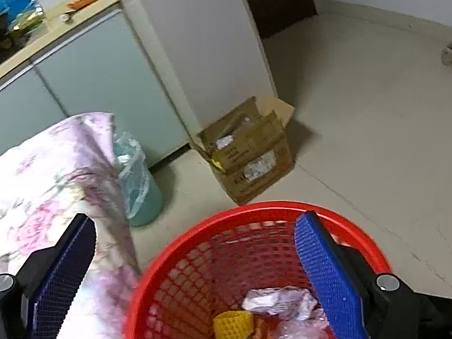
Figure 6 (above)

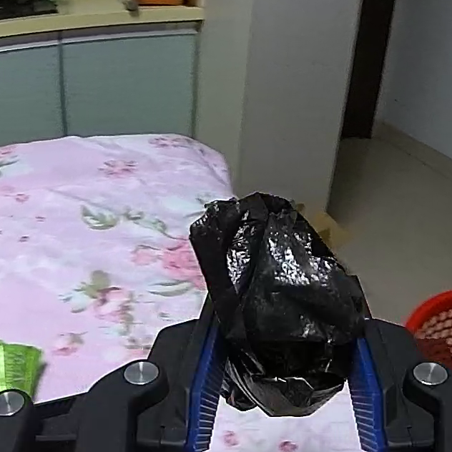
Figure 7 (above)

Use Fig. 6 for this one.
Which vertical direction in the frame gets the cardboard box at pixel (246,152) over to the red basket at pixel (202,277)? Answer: down
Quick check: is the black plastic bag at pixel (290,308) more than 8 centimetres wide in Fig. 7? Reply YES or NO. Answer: NO
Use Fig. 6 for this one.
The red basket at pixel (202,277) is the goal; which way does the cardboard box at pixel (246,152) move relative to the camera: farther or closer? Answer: closer
